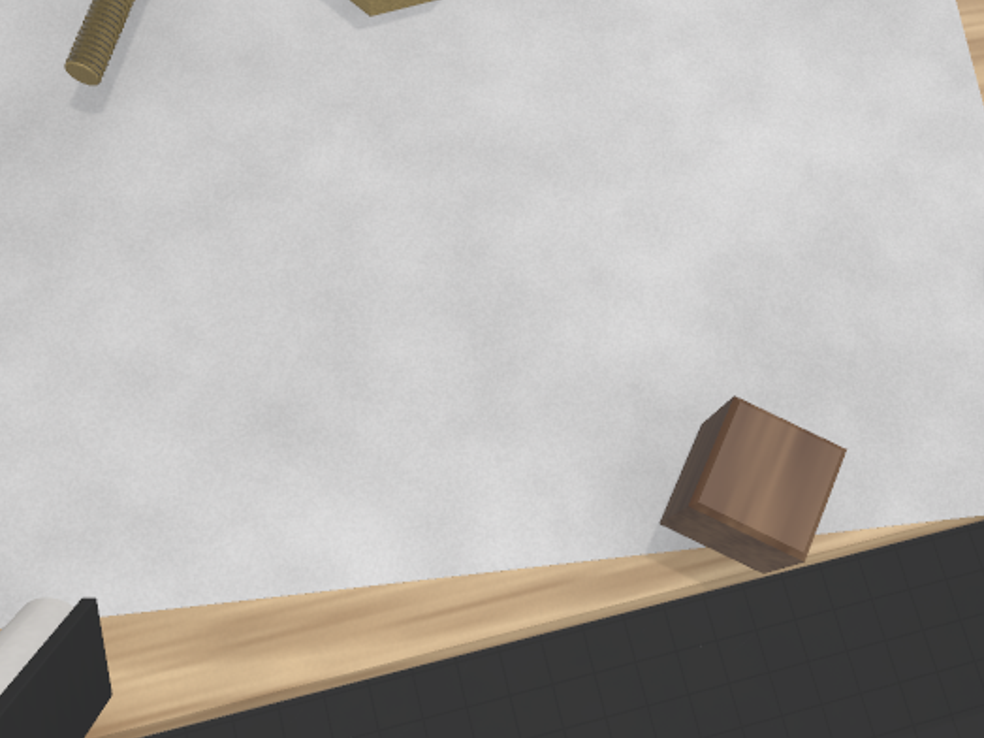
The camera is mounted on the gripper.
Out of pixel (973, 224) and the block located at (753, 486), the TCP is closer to the block located at (753, 486).
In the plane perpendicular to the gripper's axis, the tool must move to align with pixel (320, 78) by 53 mm left and 59 mm up.
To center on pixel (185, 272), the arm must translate left.
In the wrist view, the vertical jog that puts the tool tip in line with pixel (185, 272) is 18 mm up.
